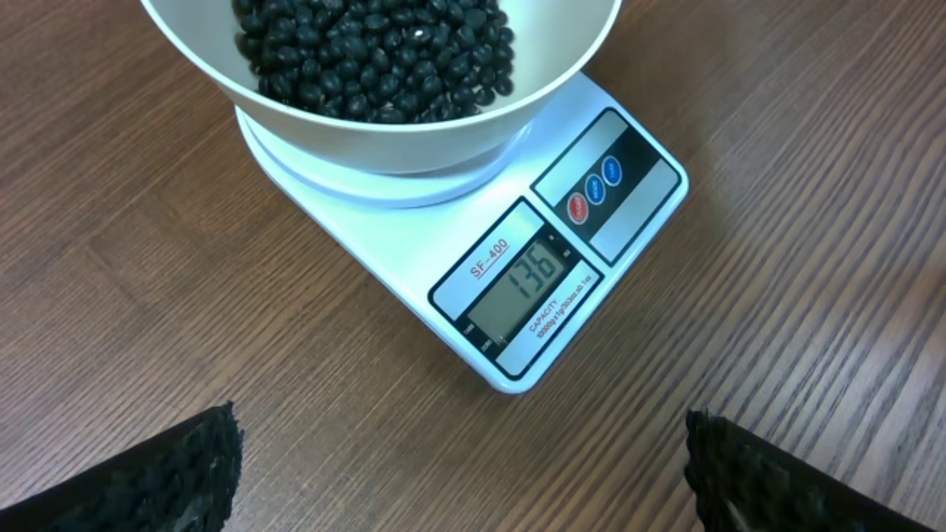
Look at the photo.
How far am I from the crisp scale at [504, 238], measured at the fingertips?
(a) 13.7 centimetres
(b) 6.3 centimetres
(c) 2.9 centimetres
a

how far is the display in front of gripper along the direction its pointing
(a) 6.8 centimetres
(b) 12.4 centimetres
b

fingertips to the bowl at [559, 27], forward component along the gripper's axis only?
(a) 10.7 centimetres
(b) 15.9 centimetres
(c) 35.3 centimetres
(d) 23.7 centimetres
b

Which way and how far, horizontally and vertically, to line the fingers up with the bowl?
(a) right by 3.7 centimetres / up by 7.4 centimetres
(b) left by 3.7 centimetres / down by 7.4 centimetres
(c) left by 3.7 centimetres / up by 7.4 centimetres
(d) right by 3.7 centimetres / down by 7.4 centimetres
a

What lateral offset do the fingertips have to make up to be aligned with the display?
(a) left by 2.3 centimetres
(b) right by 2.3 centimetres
b

